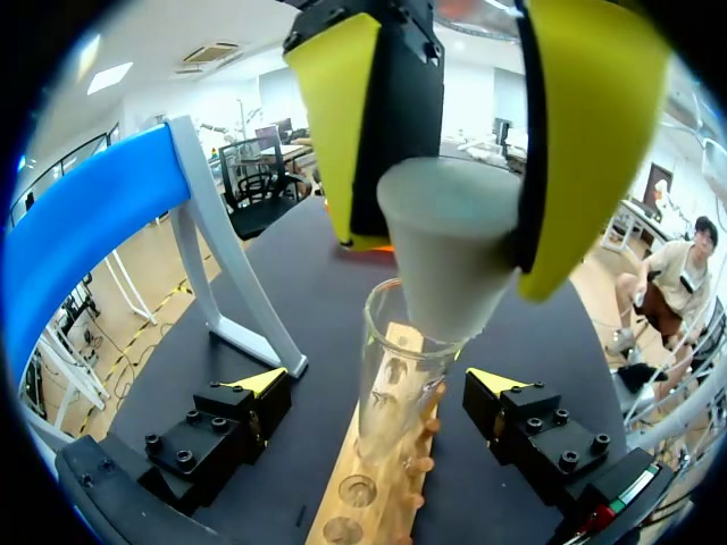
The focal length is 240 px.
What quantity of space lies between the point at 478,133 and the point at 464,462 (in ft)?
17.459

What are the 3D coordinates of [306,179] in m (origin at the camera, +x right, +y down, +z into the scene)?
(-0.450, -0.680, 1.443)

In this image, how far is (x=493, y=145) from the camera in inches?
143.24

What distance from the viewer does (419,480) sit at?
0.146 m

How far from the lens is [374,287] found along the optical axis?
1.186 ft

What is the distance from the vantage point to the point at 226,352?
257 millimetres

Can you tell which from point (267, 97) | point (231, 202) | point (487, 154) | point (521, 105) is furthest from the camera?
point (267, 97)

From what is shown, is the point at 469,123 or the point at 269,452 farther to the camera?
the point at 469,123

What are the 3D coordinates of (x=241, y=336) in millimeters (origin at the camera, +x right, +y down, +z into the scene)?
(-165, 67, 262)

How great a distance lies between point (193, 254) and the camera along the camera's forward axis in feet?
0.706

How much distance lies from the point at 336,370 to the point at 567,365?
1.021 ft

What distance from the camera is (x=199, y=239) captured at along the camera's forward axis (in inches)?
84.32

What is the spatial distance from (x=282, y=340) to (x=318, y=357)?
0.070m

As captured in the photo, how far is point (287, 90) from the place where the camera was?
156.56 inches

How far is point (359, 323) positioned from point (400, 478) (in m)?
0.198

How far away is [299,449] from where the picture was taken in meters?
0.181

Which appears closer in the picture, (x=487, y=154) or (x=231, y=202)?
(x=231, y=202)
